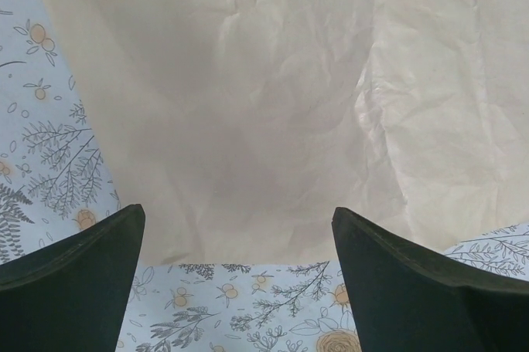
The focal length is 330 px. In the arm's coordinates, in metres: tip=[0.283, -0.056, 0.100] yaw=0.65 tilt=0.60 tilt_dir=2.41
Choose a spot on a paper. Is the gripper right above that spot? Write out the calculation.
Paper: at (291, 100)
Spot straight below the gripper: (258, 160)
Error right in the image ≈ 0.021 m
Error up in the image ≈ 0.041 m
Image right, in the arm's axes = (cos(yaw), sin(yaw)) = (cos(0.65), sin(0.65)) = (0.796, 0.605)
Image up, in the arm's axes = (-sin(yaw), cos(yaw)) = (-0.605, 0.796)
Move = error right × image right + error up × image up = 0.021 × (0.796, 0.605) + 0.041 × (-0.605, 0.796) = (-0.008, 0.045) m
New position = tip + move = (0.283, -0.056) + (-0.008, 0.045) = (0.275, -0.011) m
Length of the move = √((-0.008)² + 0.045²) = 0.046 m
Lined up (within 0.02 m)? 0.046 ≥ 0.02, so no
